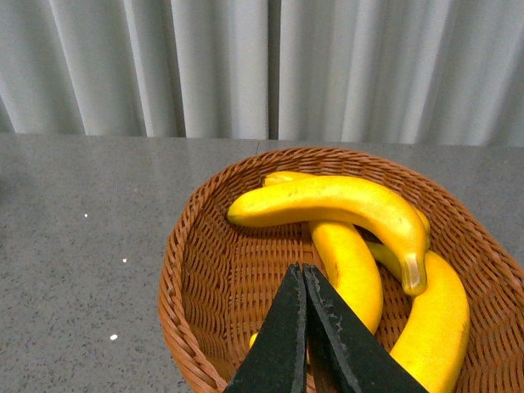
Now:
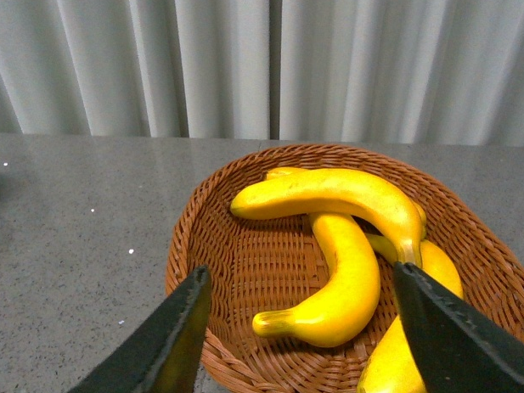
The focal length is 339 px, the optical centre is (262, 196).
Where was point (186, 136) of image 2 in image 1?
[183, 135]
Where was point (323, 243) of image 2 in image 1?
[324, 253]
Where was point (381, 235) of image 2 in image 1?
[383, 245]
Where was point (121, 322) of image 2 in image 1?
[114, 337]
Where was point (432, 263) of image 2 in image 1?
[436, 277]
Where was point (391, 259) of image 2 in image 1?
[393, 269]
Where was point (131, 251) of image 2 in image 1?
[125, 260]
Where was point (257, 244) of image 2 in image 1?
[255, 253]
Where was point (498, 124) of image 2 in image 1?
[501, 124]
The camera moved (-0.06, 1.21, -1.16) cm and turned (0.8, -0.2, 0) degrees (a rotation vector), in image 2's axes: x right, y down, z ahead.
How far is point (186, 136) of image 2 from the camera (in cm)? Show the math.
Match in image 1: (183, 135)
Lens distortion: small
Without the rotation = (183, 135) rotated by (-0.8, 0.2, 0) degrees = (184, 140)
Disparity in y = 140 − 136 = 4 px, too small to triangulate
Depth by eye ≈ 68.7 cm
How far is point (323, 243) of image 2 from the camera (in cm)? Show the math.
Match in image 1: (324, 253)
Lens distortion: small
Without the rotation = (324, 253) rotated by (-0.8, 0.2, 0) degrees = (325, 258)
Disparity in y = 258 − 243 = 15 px
Pixels from centre = 258 − 196 = 62 px
Depth = (focal length × move down − pixels from centre × move ahead) / disparity = (339 × 1.21 − 62 × (-1.16)) / 15 = (410.19 − (-71.92)) / 15 = 482.11 / 15 = 32.1 cm
